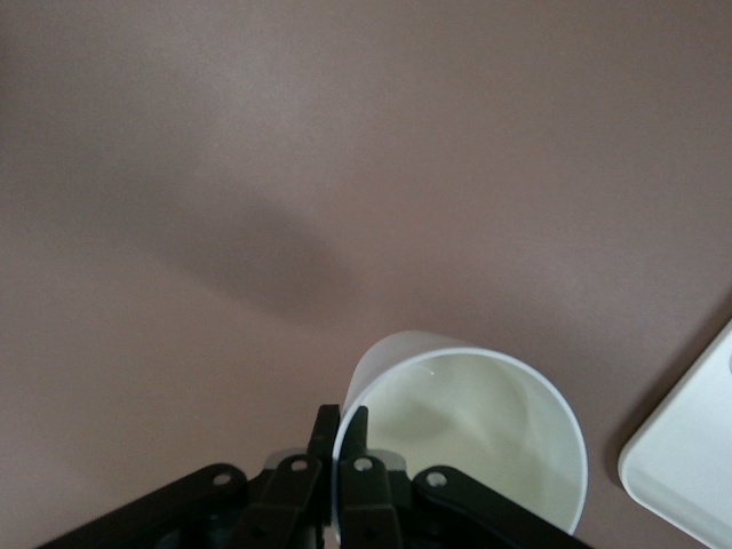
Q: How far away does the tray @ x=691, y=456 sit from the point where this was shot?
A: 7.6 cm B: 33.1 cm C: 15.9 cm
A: B
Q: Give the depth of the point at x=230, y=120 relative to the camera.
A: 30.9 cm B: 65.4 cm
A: A
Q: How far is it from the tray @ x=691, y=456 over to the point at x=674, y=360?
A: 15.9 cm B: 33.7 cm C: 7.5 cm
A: C
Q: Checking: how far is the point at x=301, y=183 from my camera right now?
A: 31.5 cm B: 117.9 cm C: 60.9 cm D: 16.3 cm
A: A
